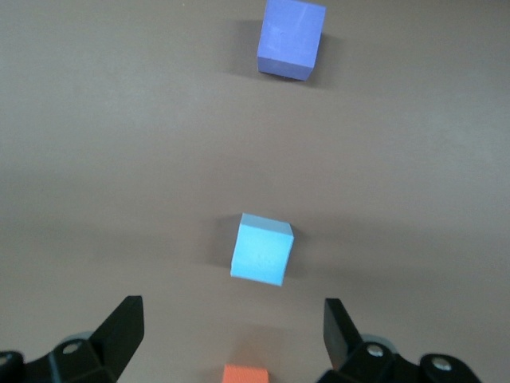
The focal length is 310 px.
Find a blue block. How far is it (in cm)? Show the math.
Position in the image: (263, 249)
Endpoints: (235, 244), (289, 255)
Span in pixels = sqrt((289 - 235)**2 + (255 - 244)**2) = 55 px
True span ~ 6.1 cm
Depth = focal length * true span / span in pixels = 310 * 6.1 / 55 = 34.4 cm
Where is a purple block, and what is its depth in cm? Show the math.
Position in the image: (292, 37)
Endpoints: (261, 32), (319, 44)
Span in pixels = sqrt((319 - 261)**2 + (44 - 32)**2) = 59 px
True span ~ 6.0 cm
Depth = focal length * true span / span in pixels = 310 * 6.0 / 59 = 31.5 cm
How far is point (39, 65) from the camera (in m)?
0.375
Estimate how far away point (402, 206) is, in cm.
39.6
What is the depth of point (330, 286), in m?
0.411
